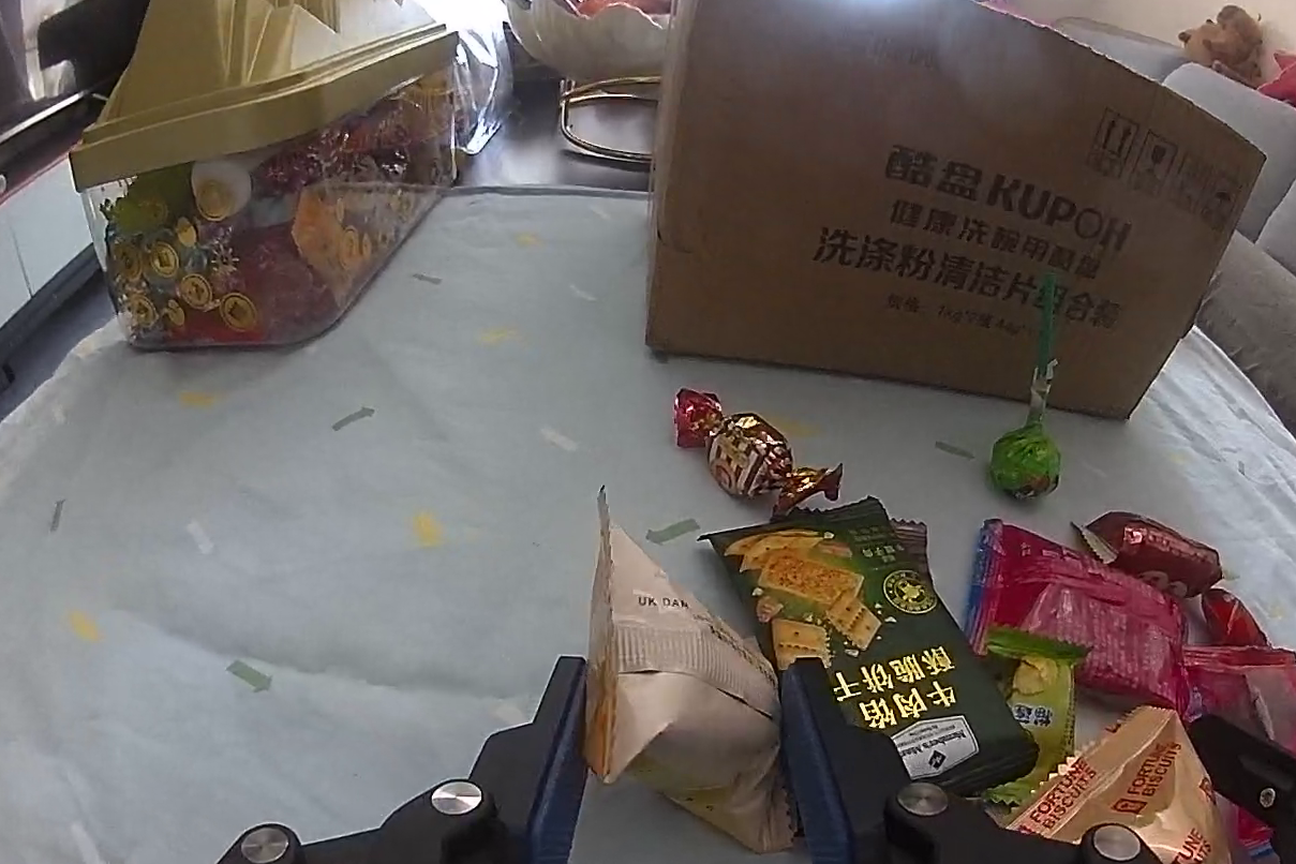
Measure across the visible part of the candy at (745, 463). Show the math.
Actual span ≈ 2.3 cm
Endpoints: (727, 492), (770, 425)
Span in the image = sqrt((770 - 727)^2 + (492 - 425)^2) = 80 px
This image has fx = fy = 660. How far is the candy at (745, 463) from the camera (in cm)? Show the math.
Depth = focal length * actual span / span in the image = 660 * 2.3 / 80 = 19.0 cm
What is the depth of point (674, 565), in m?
0.171
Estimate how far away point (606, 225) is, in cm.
32.1
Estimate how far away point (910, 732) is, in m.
0.121
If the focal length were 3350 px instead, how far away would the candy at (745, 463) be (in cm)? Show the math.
Depth = focal length * actual span / span in the image = 3350 * 2.3 / 80 = 96.3 cm
